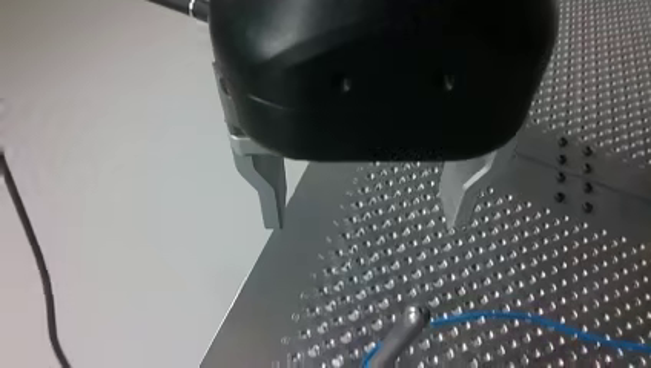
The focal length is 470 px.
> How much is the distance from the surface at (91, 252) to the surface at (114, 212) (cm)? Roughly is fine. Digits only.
4
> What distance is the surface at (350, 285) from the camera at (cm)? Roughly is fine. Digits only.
39
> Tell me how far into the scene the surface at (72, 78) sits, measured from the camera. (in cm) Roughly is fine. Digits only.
49
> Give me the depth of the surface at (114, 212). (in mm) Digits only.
405
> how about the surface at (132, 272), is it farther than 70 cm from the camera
No.
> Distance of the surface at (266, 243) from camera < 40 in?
Yes.
